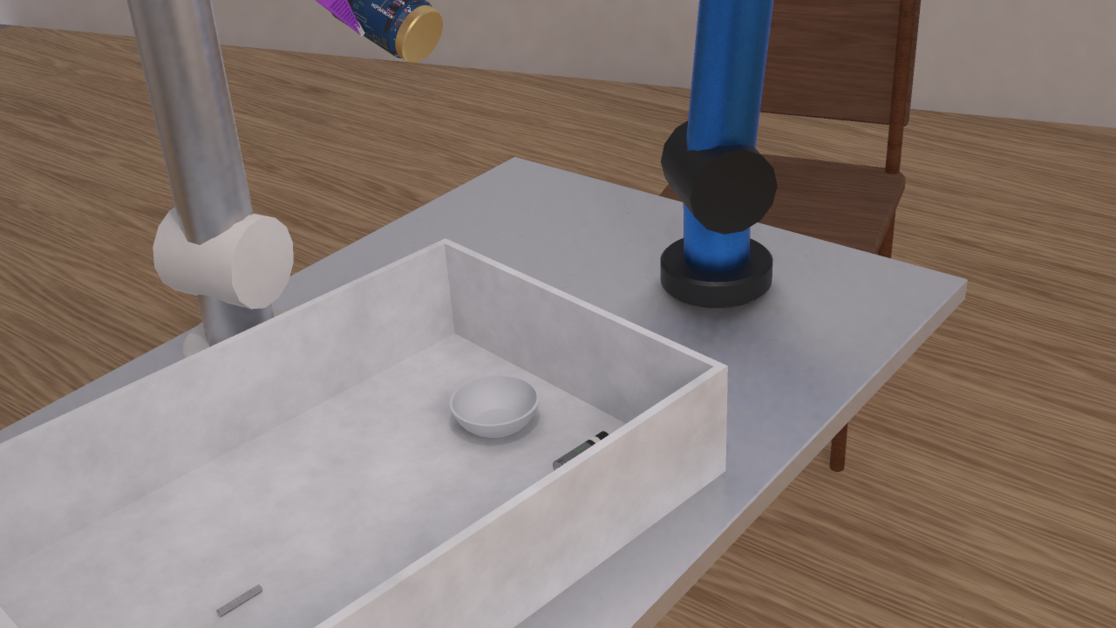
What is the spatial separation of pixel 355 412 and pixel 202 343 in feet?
0.691

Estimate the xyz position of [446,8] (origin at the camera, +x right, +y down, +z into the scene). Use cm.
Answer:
(-40.5, -111.2, 439.2)

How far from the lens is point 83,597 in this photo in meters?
1.049

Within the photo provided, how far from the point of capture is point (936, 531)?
216.3cm

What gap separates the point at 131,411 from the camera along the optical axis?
112.6 cm

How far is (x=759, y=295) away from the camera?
1.428 meters

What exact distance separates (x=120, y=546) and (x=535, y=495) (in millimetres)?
417

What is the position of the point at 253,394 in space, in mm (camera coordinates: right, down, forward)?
(-308, 82, 1220)

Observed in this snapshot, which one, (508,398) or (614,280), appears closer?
(508,398)

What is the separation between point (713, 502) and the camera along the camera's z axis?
1.118 metres

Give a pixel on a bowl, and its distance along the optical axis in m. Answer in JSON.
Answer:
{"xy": [494, 405], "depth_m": 1.257}

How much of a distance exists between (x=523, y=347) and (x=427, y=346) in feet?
0.425

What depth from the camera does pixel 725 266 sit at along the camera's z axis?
4.663 feet

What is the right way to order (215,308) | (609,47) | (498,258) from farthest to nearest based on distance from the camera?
(609,47)
(498,258)
(215,308)

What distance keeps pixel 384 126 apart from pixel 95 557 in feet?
9.974

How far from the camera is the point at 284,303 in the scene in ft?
4.876

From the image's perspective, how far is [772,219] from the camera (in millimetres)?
2245

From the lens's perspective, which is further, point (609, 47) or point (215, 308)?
point (609, 47)
